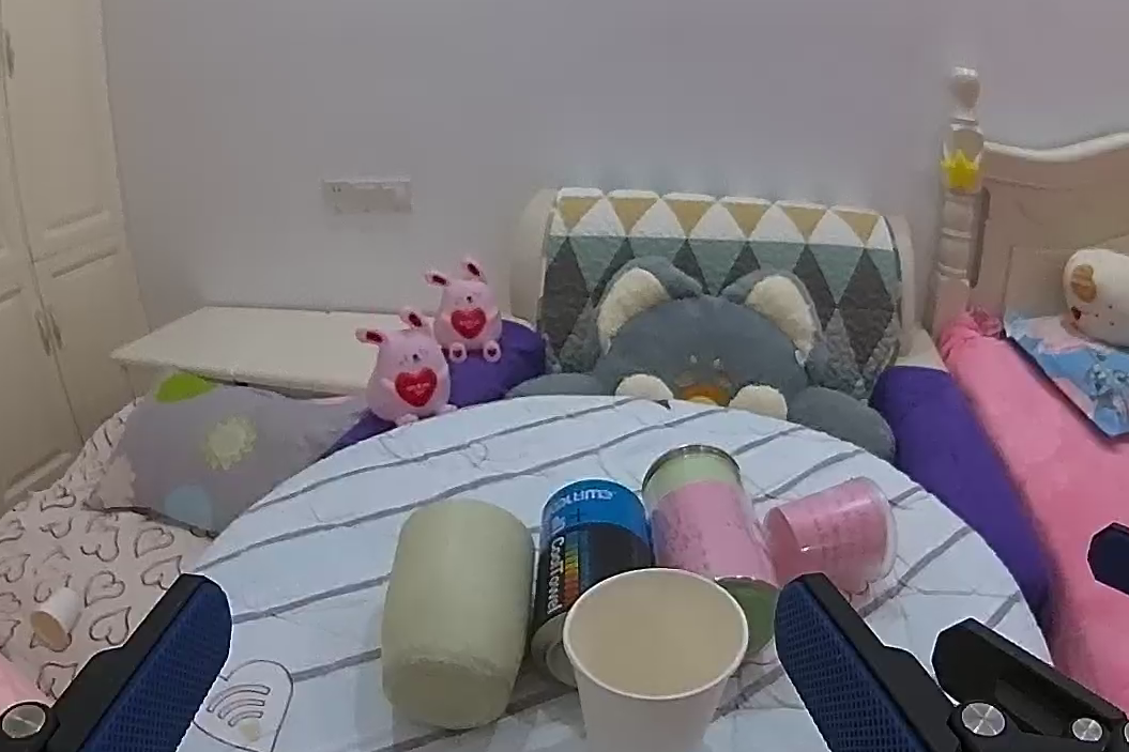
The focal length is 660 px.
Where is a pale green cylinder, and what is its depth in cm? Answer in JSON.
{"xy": [456, 610], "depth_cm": 29.2}
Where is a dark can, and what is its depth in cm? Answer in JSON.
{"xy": [593, 523], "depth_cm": 35.0}
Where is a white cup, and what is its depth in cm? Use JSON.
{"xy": [652, 644], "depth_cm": 27.0}
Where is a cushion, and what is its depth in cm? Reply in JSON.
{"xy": [200, 450], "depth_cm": 116.2}
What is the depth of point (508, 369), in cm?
107.3
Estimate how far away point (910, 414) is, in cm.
83.1
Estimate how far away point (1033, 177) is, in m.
0.89
